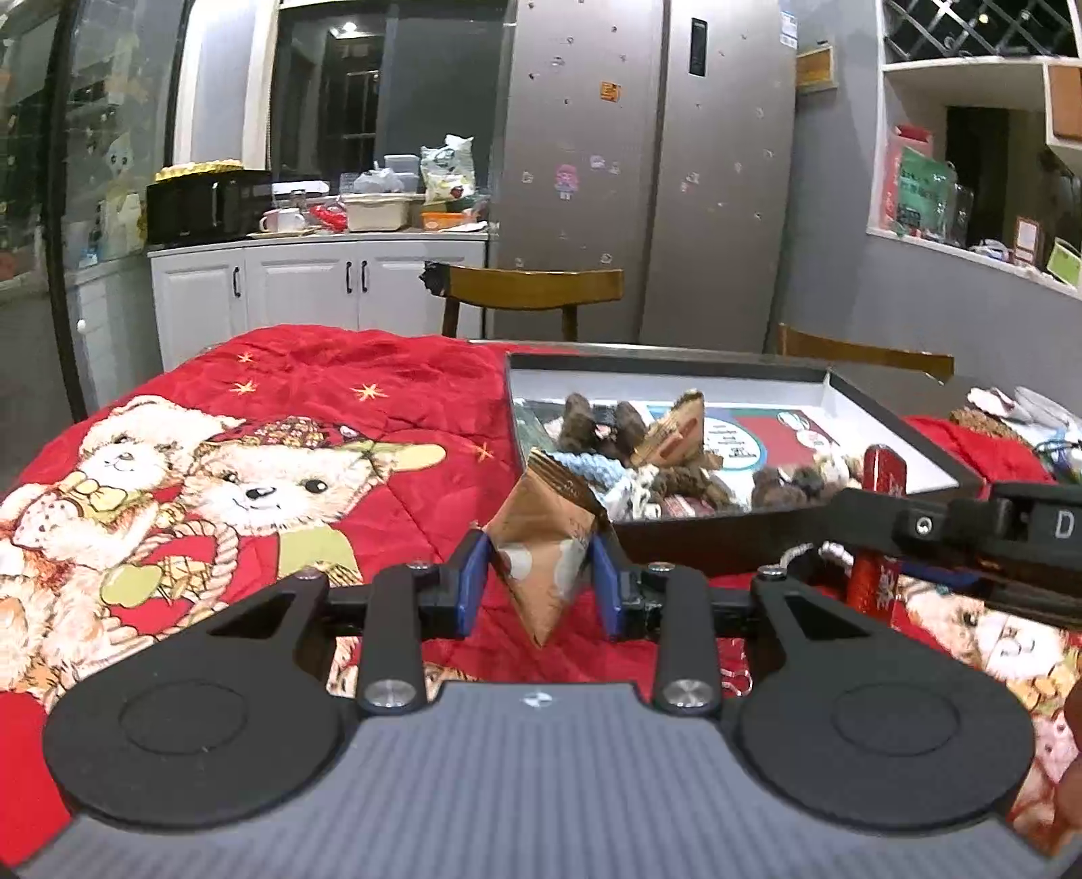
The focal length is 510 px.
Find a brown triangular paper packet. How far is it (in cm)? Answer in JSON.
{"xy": [542, 547], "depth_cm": 14.1}
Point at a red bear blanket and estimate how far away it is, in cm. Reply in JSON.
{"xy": [285, 406], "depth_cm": 37.9}
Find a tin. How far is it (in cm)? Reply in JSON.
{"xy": [880, 472], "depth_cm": 14.7}
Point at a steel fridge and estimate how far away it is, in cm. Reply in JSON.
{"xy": [643, 169], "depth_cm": 134.0}
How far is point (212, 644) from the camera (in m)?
0.062
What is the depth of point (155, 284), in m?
1.557
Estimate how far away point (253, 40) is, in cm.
149.0
